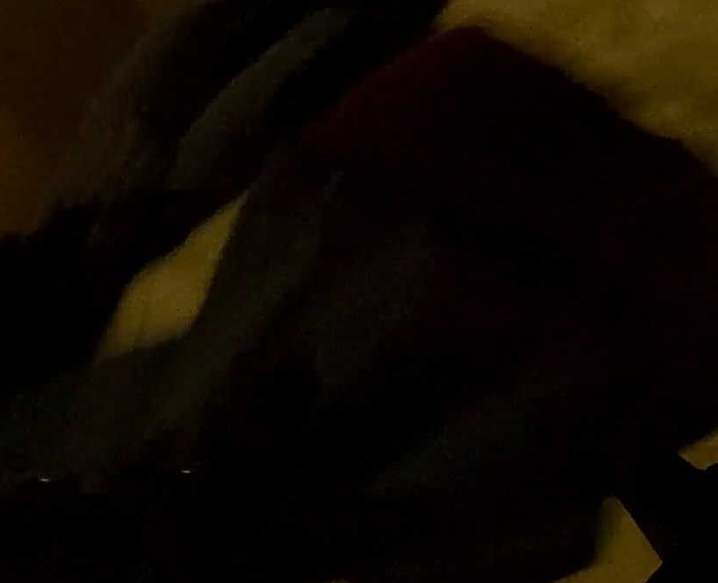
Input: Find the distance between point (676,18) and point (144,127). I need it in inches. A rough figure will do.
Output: 24
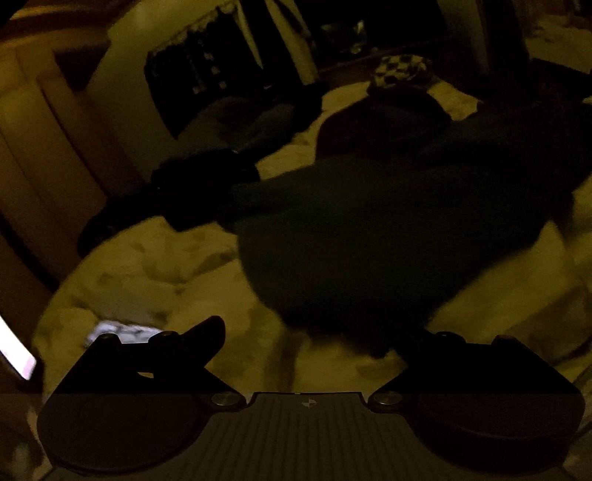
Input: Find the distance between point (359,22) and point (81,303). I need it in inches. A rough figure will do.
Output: 88
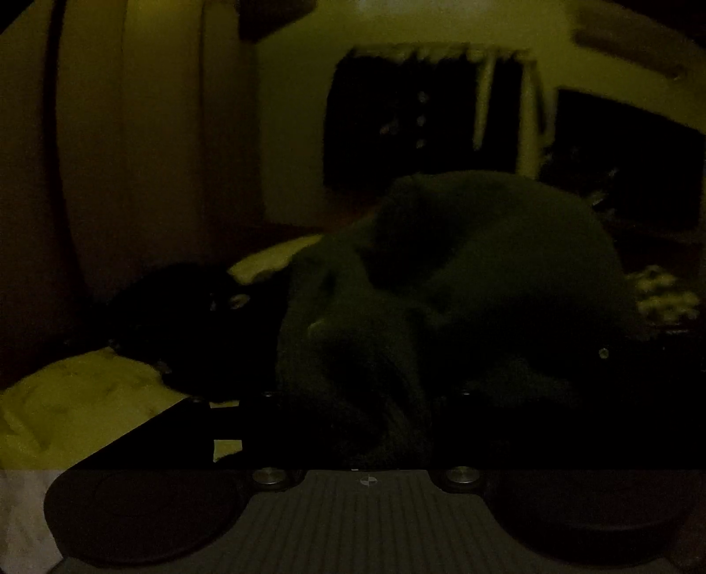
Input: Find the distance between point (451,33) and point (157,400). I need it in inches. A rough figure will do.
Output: 98
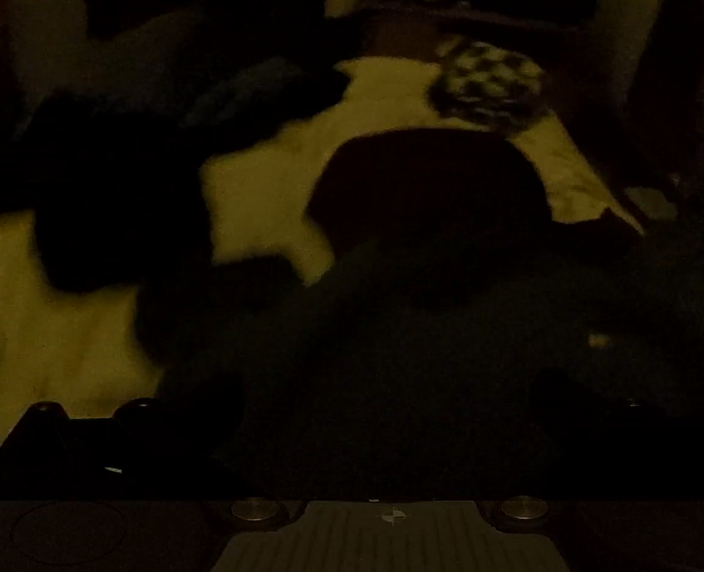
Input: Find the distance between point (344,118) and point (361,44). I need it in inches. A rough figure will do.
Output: 46
